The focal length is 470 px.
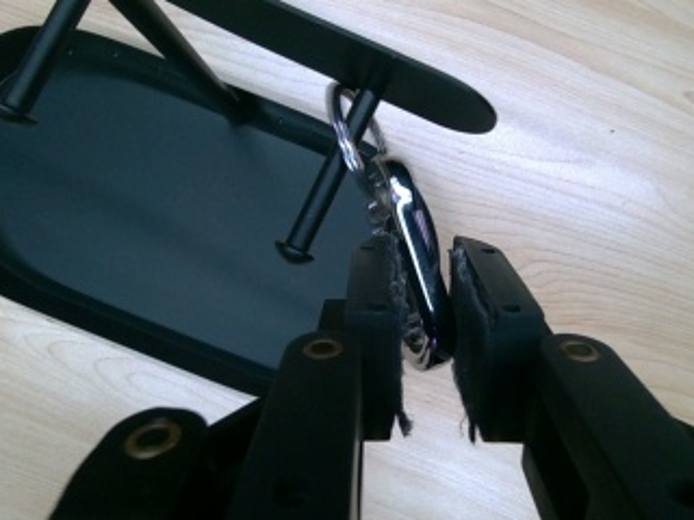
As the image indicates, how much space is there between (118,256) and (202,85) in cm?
12.3

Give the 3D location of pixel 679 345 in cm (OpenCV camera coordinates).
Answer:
(20.6, 5.3, 27.4)

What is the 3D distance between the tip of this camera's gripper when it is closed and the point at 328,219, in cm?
18.0

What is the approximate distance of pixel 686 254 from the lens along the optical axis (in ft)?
0.897

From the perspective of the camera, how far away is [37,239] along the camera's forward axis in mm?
298

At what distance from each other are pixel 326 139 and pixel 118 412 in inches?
8.16

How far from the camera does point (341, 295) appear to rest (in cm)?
28.5

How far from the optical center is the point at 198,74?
8.76 inches

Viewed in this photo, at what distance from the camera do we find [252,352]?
0.289 metres

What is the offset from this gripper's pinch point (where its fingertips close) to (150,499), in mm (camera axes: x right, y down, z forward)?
(-38, 18, -61)

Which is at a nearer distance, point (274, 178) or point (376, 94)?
point (376, 94)

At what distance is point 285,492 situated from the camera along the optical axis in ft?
0.165

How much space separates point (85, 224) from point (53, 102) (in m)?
0.075

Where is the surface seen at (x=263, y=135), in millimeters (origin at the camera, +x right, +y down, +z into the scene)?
(-49, -75, 288)

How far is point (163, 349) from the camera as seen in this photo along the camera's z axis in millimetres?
291

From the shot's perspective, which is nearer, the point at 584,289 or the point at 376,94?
the point at 376,94

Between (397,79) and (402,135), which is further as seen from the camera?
(402,135)

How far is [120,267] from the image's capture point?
0.968ft

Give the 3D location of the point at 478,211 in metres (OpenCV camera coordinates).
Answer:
(0.080, -0.030, 0.281)

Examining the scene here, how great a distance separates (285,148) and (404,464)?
205 millimetres

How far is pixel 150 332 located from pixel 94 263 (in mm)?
54

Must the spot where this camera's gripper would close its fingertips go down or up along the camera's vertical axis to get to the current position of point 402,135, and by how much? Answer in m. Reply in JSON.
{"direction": "up", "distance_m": 0.082}

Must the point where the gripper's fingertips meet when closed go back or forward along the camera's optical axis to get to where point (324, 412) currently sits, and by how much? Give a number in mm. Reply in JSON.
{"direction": "back", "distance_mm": 51}

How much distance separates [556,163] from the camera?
278 millimetres

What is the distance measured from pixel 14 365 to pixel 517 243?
31.3cm
